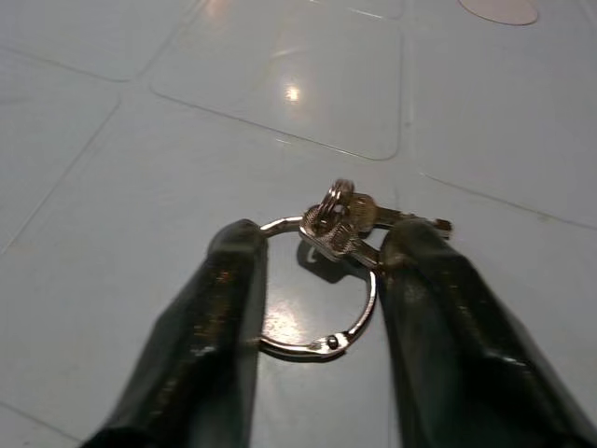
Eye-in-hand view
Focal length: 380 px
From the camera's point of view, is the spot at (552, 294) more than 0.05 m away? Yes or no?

Yes

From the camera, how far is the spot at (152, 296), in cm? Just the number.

9.7

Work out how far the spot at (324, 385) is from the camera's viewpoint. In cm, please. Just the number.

8.8

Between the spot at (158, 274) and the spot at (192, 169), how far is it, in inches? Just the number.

1.5

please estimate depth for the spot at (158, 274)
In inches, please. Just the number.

4.0

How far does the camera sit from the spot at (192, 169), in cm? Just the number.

12.4

